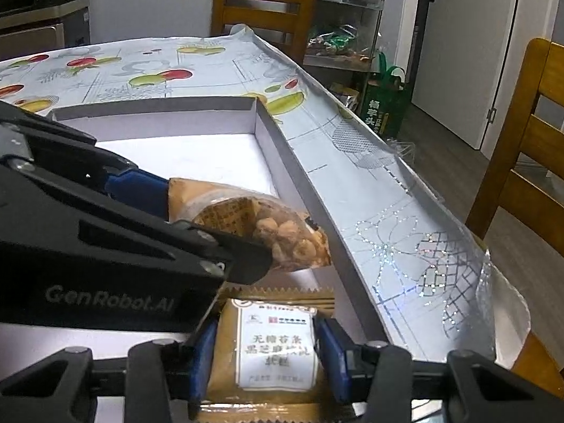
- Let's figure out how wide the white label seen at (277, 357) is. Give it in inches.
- 1.1 in.
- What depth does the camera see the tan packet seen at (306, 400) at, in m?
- 0.124 m.
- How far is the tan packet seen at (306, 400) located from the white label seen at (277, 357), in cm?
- 1.8 cm.
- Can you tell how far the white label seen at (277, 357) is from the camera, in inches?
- 5.1 in.
